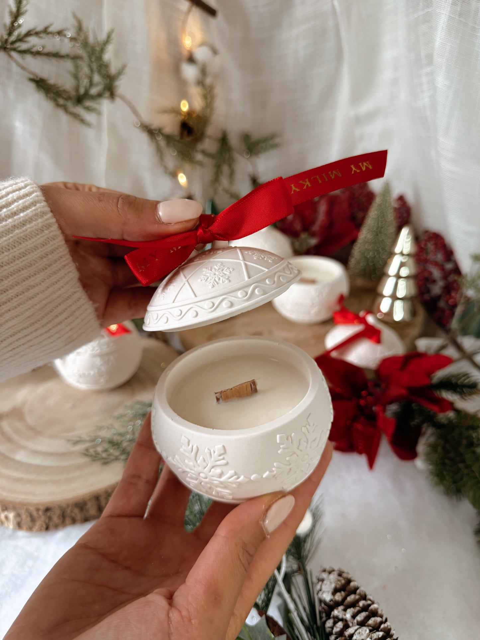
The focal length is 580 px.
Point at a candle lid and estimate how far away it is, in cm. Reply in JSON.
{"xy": [218, 287], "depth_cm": 26.8}
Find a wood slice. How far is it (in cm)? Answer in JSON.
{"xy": [292, 329], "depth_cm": 53.4}
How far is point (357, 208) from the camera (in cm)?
59.9
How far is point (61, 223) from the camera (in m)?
0.312
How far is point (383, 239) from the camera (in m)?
0.546
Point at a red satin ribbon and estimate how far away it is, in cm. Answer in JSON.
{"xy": [249, 214], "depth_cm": 28.8}
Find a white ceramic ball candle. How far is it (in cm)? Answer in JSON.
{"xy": [242, 423], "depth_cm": 29.3}
